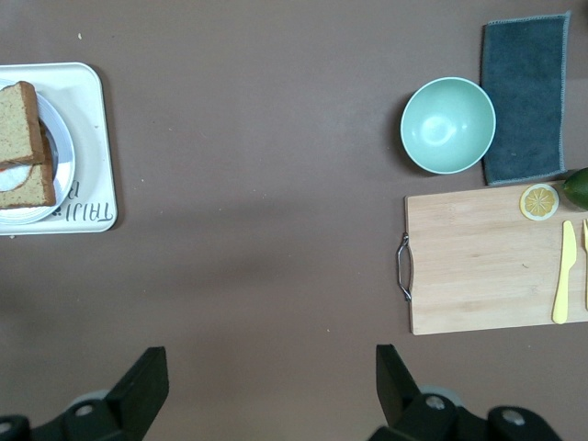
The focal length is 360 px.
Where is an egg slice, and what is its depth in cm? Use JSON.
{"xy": [13, 176], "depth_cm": 54.8}
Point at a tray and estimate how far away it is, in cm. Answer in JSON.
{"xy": [70, 86], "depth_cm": 55.3}
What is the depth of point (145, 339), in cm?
62.3
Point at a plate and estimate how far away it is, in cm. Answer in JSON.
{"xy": [58, 133], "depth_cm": 56.2}
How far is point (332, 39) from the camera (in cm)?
53.2
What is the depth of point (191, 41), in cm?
53.9
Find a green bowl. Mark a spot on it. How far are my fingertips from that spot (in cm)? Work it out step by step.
Where the fingertips would meet: pixel (272, 351), depth ≈ 16.4 cm
Green bowl: pixel (447, 124), depth ≈ 53.5 cm
Forward = object depth - fingertip depth = 53.5 - 16.4 = 37.1 cm
Right of the fingertips ≈ 24.0 cm
Down from the fingertips ≈ -20.7 cm
Total distance = √(forward² + right² + down²) = √(37.1² + 24.0² + (-20.7)²) = 48.8 cm
